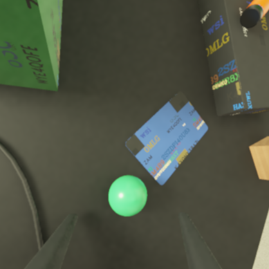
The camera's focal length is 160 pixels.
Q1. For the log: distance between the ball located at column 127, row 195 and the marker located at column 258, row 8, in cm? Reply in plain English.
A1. The straight-line distance between the ball located at column 127, row 195 and the marker located at column 258, row 8 is 21.2 centimetres.

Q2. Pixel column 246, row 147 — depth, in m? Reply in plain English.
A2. The z-distance from the camera to pixel column 246, row 147 is 0.199 metres.

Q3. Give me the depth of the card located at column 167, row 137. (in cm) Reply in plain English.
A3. Seen from the camera, the card located at column 167, row 137 lies at a depth of 15.9 centimetres.

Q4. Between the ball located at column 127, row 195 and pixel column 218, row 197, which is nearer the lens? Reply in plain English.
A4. For pixel column 218, row 197 versus the ball located at column 127, row 195, closer to the camera is the ball located at column 127, row 195.

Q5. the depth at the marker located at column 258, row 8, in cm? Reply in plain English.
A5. The marker located at column 258, row 8 sits 15.1 centimetres from the camera.

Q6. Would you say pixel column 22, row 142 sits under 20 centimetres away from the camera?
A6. yes

